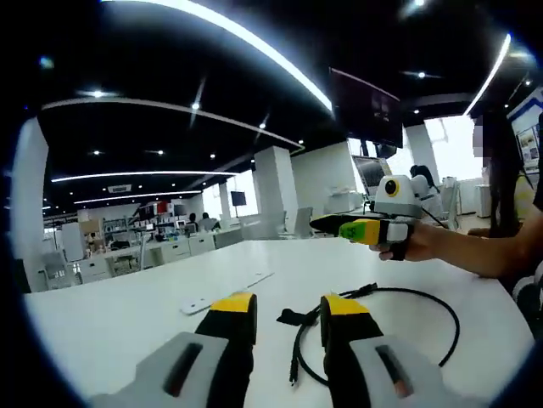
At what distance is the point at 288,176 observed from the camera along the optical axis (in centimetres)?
451.4

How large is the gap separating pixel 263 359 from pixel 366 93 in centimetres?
108.2

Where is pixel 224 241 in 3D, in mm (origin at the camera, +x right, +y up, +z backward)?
(-946, -483, -2585)

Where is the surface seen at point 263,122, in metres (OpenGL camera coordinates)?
(-0.479, 1.800, -3.381)

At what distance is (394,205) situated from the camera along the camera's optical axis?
0.761 feet

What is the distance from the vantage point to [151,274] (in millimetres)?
571

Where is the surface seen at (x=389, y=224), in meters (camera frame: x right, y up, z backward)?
(0.123, -0.018, -0.188)

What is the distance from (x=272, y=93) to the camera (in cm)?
254.6

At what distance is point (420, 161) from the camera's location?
3.434 meters

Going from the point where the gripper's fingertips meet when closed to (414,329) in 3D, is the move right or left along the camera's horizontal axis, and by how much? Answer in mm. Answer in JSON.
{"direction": "right", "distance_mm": 173}

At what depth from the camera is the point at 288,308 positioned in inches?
11.90

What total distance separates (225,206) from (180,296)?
5.622 meters

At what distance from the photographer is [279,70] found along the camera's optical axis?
80.07 inches

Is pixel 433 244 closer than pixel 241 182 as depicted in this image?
Yes

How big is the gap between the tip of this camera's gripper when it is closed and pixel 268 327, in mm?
189

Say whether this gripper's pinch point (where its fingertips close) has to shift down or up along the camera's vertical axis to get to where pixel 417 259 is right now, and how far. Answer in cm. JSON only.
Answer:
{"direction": "down", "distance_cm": 2.8}

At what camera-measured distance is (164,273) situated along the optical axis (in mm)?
589

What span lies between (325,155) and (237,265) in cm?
469.6

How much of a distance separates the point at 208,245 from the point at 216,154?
3.148 m

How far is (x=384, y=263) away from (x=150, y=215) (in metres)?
4.909

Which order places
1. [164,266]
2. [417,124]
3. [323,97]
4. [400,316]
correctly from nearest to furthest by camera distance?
[400,316]
[164,266]
[323,97]
[417,124]

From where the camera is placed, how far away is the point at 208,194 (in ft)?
19.523

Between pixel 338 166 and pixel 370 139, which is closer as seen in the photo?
pixel 370 139

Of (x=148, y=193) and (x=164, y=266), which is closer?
(x=164, y=266)

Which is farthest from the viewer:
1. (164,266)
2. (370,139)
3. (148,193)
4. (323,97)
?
(148,193)

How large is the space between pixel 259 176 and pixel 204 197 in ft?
8.689

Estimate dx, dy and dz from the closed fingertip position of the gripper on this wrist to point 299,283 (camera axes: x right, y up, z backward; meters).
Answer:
(0.033, -0.127, -0.285)
